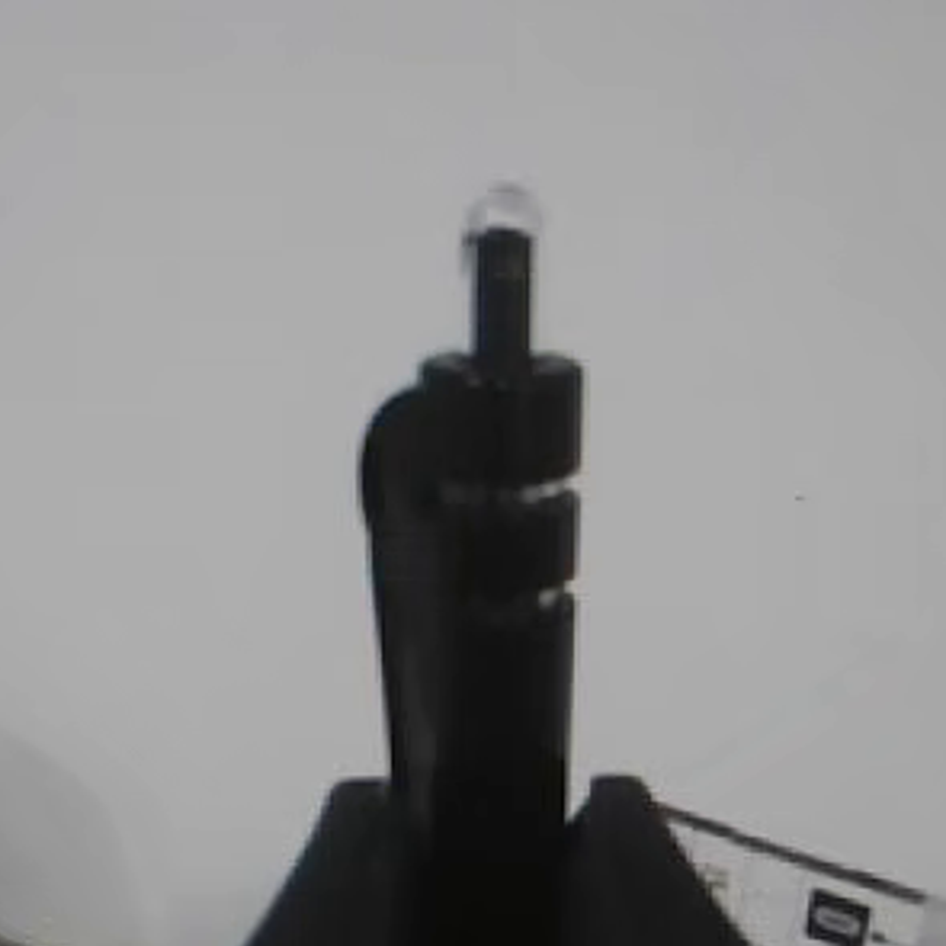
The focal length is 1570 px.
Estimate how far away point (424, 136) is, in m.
0.594
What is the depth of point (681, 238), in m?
0.526
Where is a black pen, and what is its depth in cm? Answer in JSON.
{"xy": [489, 524], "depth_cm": 10.6}
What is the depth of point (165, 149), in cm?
59.1
